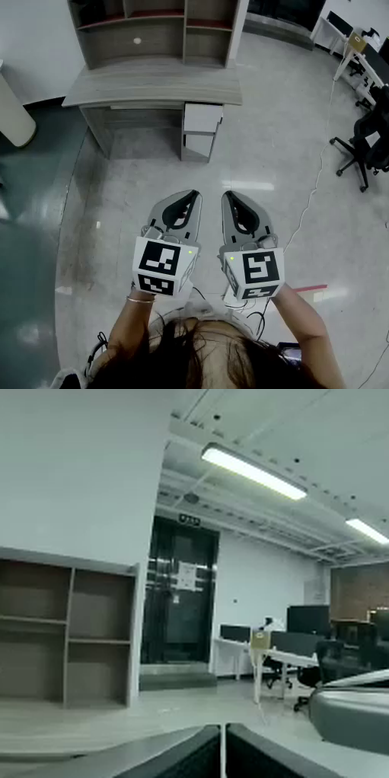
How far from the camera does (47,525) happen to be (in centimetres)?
99.6

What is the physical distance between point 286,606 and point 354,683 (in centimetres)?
513.2

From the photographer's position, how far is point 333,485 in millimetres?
2823

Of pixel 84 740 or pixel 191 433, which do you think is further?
pixel 191 433

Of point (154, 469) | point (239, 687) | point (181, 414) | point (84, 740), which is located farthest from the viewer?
point (239, 687)

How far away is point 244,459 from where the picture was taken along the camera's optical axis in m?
1.971

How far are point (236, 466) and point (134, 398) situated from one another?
107.3 centimetres

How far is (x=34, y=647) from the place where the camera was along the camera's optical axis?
92.7 cm

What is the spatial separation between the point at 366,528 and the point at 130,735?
12.383ft

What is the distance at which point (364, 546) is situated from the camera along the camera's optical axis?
448.0 cm

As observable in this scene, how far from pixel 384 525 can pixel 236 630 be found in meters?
3.074

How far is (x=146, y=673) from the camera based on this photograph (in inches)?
140.35

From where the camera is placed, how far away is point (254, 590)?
15.183 feet

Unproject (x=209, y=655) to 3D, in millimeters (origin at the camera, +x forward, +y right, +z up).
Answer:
(4094, 241, -1203)

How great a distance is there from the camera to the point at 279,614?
189.33 inches

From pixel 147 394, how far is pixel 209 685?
3.638 metres

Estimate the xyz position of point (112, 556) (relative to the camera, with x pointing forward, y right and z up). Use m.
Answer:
(1.109, -0.364, 0.121)

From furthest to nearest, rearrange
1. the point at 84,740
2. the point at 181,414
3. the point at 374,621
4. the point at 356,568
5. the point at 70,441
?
the point at 356,568
the point at 181,414
the point at 374,621
the point at 70,441
the point at 84,740

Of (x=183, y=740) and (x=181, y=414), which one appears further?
(x=181, y=414)

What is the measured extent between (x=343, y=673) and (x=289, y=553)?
4.019m

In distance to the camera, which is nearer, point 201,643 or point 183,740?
point 183,740

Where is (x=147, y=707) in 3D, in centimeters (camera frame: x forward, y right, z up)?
(269.8, -56.1, -141.6)

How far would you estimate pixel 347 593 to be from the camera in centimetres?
500.6
